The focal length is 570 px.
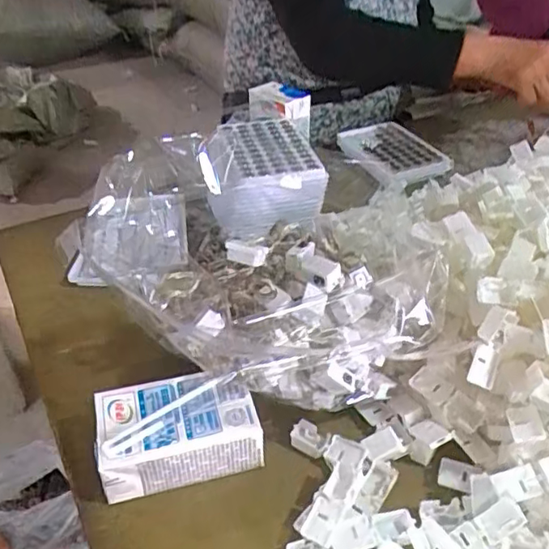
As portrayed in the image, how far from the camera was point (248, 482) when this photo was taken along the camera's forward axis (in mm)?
396

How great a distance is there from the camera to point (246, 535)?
0.36m

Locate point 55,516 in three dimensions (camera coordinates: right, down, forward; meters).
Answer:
(-0.349, 0.385, 0.912)

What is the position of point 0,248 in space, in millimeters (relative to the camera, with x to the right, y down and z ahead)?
(-265, -25, 555)

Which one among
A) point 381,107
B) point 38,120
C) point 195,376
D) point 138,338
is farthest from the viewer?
point 38,120

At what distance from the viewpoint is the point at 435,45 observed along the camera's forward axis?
109.1 cm

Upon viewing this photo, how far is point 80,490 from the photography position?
38.4cm

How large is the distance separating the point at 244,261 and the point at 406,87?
800 mm

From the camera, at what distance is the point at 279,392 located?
0.40 meters

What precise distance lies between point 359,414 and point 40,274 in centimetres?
32.8

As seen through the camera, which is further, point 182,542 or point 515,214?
point 515,214

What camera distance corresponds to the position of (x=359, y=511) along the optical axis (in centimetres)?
36.7

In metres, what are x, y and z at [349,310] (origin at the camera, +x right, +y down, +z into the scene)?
(0.053, 0.025, 0.403)

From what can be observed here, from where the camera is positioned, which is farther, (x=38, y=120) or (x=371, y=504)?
(x=38, y=120)

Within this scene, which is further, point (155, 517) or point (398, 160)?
point (398, 160)

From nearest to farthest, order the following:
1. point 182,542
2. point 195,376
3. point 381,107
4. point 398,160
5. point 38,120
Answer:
point 182,542
point 195,376
point 398,160
point 381,107
point 38,120

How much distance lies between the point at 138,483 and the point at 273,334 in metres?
0.13

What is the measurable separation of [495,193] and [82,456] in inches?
15.06

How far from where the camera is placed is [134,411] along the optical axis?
39.1cm

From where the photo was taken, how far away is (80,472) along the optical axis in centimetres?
39.2

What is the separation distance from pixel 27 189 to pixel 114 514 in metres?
1.40

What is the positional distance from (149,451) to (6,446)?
40.44 inches

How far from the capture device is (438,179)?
68.9 cm
